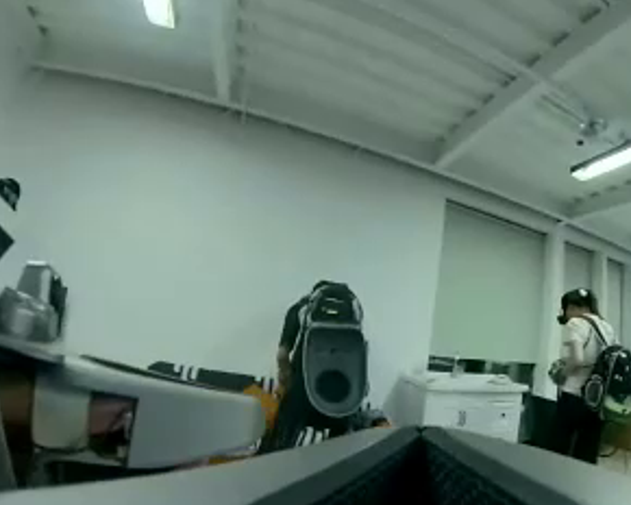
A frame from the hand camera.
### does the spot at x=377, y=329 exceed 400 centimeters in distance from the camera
no

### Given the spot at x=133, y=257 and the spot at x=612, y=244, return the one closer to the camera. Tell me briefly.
The spot at x=133, y=257.

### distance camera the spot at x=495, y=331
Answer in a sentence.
The spot at x=495, y=331 sits about 297 centimeters away.

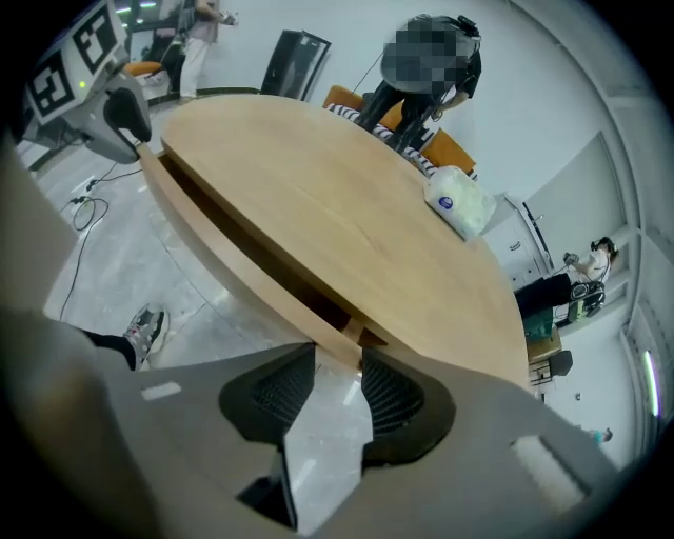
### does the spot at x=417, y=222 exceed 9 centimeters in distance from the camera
yes

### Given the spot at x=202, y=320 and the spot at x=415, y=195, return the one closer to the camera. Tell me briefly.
The spot at x=415, y=195.

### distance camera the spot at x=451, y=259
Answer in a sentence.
The spot at x=451, y=259 sits about 20 centimeters away.

